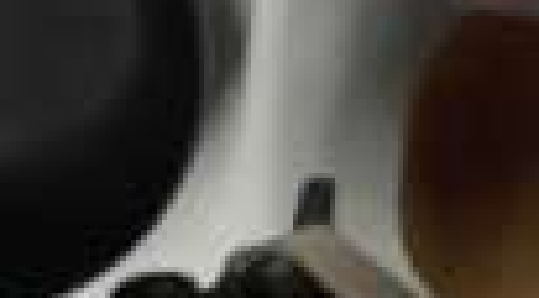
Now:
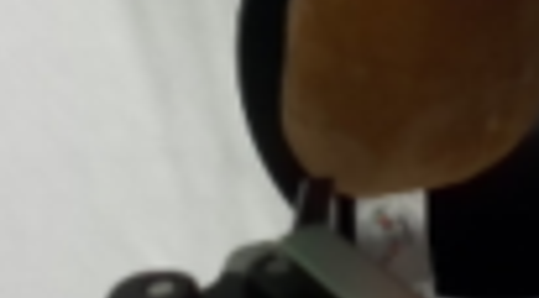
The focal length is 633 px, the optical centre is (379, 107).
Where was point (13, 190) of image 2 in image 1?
out of view
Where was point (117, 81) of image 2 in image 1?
out of view
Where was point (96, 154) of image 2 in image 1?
out of view
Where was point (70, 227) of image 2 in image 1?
out of view
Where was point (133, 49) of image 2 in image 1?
out of view
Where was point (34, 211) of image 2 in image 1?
out of view
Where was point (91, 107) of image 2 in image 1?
out of view
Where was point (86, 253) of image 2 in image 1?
out of view
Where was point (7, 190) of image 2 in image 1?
out of view
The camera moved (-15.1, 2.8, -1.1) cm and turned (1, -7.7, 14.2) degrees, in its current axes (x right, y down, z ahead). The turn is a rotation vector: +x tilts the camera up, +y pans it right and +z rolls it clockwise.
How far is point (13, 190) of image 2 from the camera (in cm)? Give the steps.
Match in image 1: out of view, so can't triangulate
Estimated depth ~ 29.8 cm
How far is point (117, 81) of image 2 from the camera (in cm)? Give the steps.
Match in image 1: out of view, so can't triangulate
Estimated depth ~ 27.8 cm
